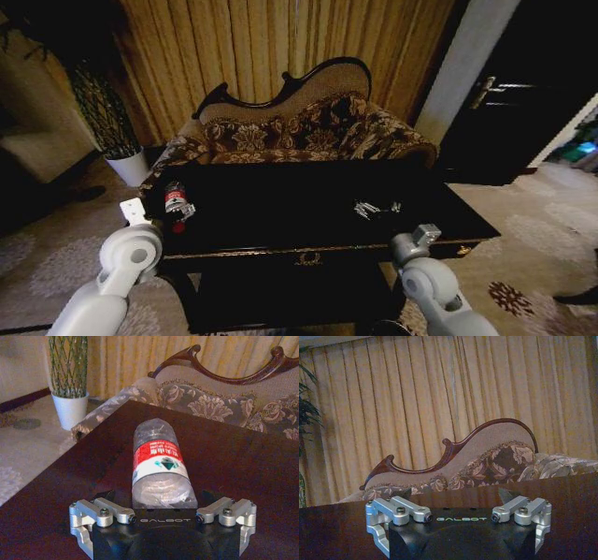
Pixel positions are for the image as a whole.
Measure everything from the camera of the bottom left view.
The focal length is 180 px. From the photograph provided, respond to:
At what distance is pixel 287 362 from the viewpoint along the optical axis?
1307 millimetres

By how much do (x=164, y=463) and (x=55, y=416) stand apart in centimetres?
212.8

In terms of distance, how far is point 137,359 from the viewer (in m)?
2.043

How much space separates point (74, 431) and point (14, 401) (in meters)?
1.694

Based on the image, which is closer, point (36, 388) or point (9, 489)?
point (9, 489)

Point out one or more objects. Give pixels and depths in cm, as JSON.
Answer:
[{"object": "bottle", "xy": [158, 466], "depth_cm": 19.7}]

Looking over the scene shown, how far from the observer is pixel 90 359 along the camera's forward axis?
7.041 ft

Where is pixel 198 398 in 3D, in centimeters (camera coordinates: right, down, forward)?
(34.2, -37.1, 130.2)

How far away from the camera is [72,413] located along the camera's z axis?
1710 mm

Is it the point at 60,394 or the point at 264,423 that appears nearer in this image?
the point at 264,423

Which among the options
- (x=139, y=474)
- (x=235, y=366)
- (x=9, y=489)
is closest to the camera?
(x=139, y=474)

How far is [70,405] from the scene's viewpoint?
1.650 meters

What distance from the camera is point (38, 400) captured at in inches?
88.96

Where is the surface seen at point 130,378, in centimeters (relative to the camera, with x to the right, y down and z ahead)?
(-23.8, -84.7, 217.5)

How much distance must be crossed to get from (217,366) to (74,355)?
1379mm

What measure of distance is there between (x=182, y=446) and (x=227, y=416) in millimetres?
1091

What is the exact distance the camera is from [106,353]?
2061mm

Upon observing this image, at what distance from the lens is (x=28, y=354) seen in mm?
2039
